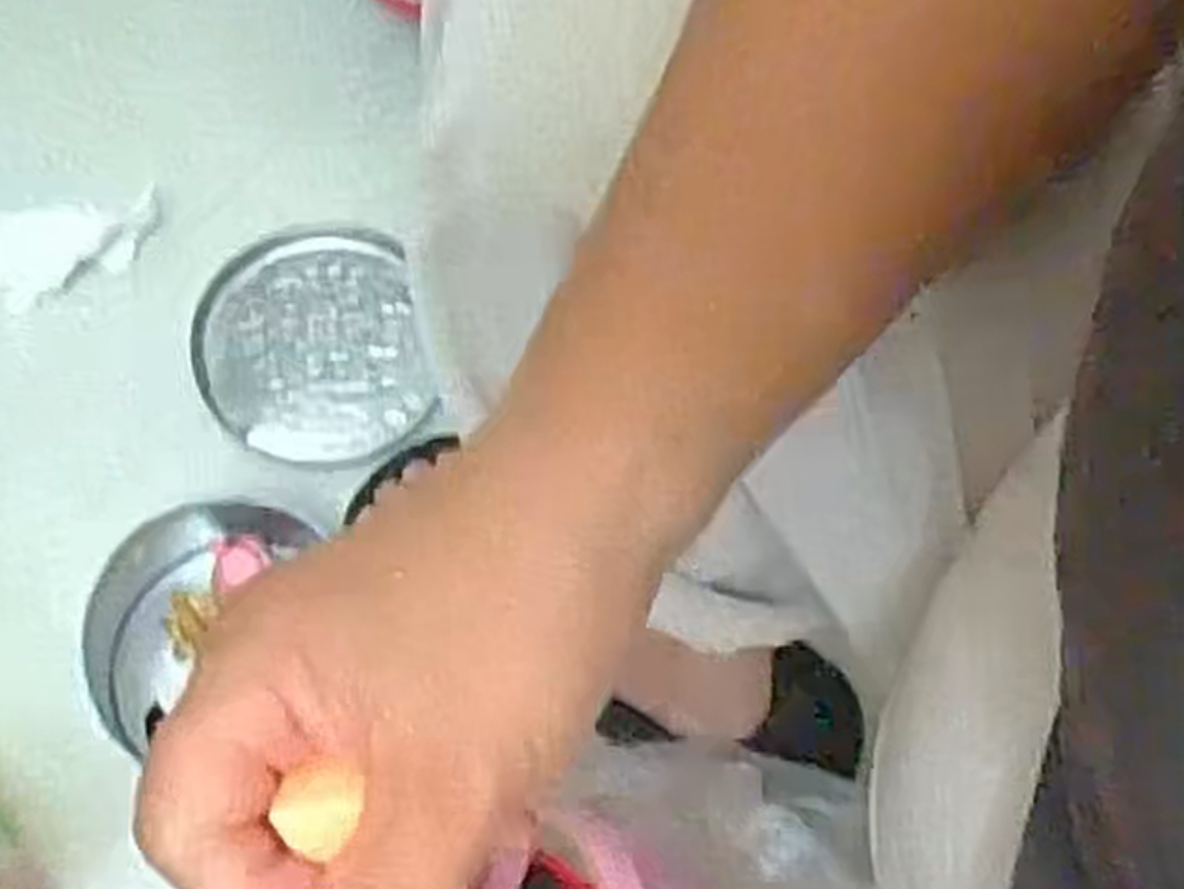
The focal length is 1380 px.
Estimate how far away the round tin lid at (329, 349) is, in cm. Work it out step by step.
Endpoints: (189, 355), (431, 356)
Actual size ~ 12.9 cm
Apparent size = sqrt((431 - 189)**2 + (356 - 355)**2) = 242 px
Depth = focal length * actual size / apparent size = 1380 * 12.9 / 242 = 73.6 cm
